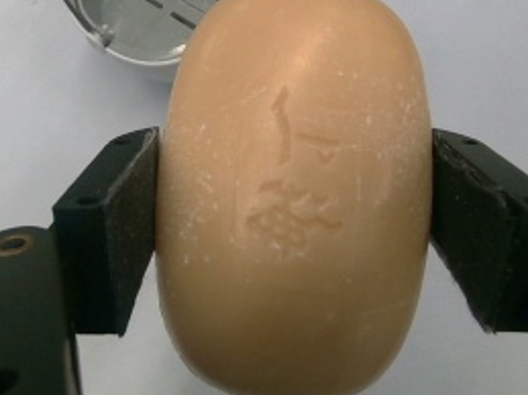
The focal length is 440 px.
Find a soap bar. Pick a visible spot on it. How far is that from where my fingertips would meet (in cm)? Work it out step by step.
Where the fingertips would meet: at (282, 152), depth ≈ 10.8 cm
Soap bar: at (294, 212), depth ≈ 7.7 cm
Forward = object depth - fingertip depth = 7.7 - 10.8 = -3.1 cm
Right of the fingertips ≈ 0.1 cm
Down from the fingertips ≈ 1.2 cm
Total distance = √(forward² + right² + down²) = √((-3.1)² + 0.1² + 1.2²) = 3.3 cm
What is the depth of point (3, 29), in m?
0.230
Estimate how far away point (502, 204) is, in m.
0.073
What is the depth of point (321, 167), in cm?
7.8
